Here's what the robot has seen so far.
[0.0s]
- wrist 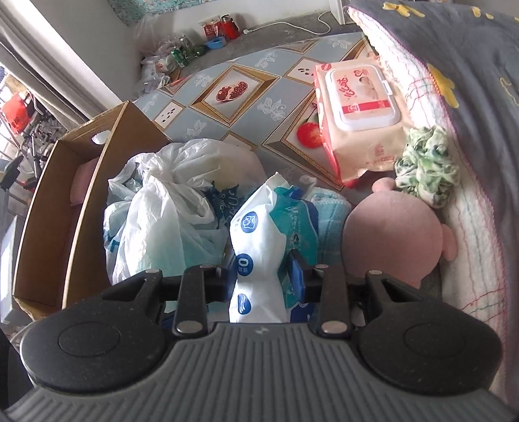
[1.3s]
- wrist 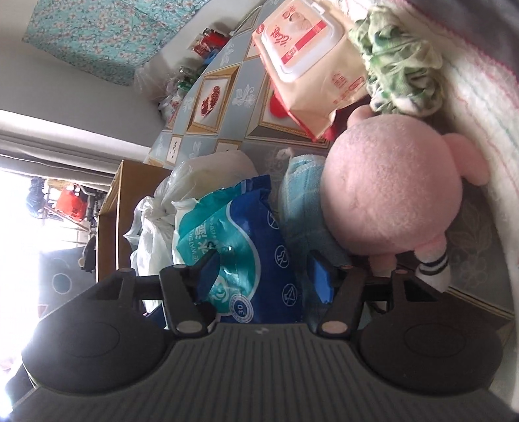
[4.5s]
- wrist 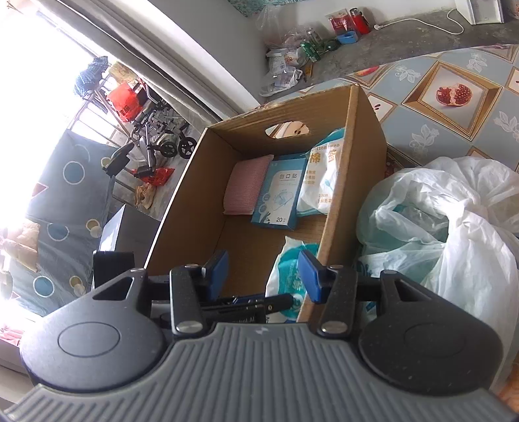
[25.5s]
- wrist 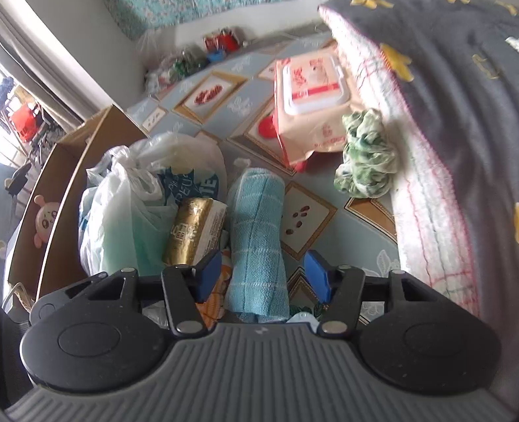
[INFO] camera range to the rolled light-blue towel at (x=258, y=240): 220 millimeters
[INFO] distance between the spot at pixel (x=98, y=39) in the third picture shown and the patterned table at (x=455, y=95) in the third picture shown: 1658 millimeters
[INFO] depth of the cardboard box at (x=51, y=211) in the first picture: 405 millimeters
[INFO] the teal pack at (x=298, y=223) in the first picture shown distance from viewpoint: 142 millimeters
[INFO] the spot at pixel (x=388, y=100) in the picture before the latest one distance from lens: 353 millimeters
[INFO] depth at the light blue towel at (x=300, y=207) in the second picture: 188 millimeters
